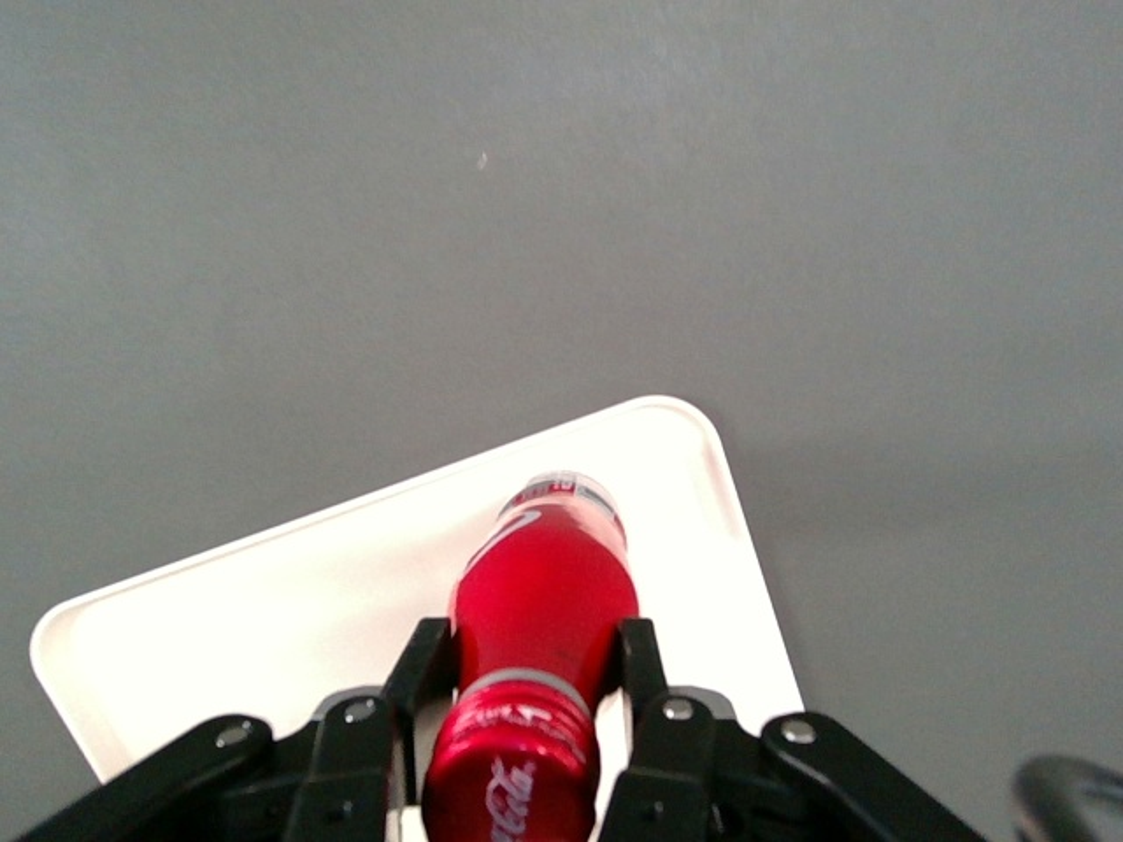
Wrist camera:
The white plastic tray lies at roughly 14.0 in from the camera.
